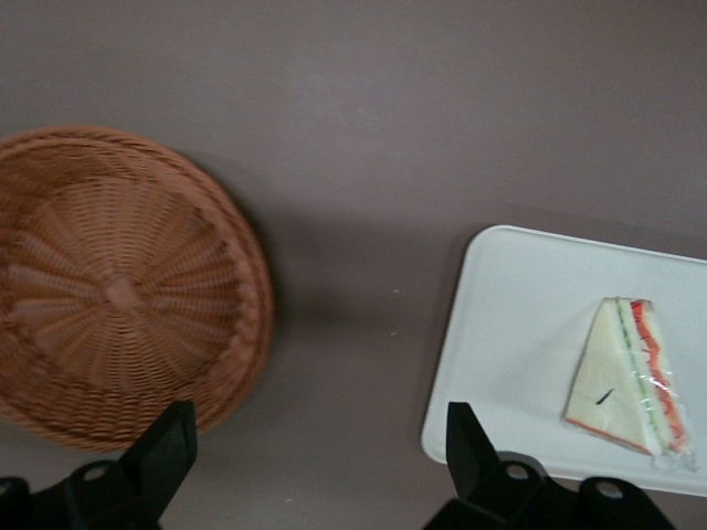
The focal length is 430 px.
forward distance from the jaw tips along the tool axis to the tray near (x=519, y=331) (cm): 26.8
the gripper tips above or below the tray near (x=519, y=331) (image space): below
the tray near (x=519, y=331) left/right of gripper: right
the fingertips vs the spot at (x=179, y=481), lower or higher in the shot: higher
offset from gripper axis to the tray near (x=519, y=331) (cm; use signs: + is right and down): 18.1, 5.6
